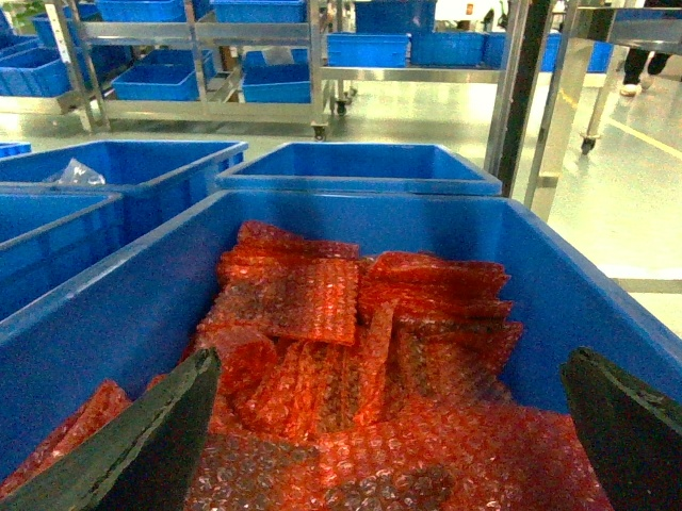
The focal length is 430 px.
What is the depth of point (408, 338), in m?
0.389
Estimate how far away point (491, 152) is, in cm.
76.8
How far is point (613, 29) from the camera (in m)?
0.589
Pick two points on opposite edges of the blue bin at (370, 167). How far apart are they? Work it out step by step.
Actual size ~ 34.6 cm
Edges: (238, 165), (481, 170)
Size in the image = sqrt((481 - 238)**2 + (170 - 165)**2) = 243 px
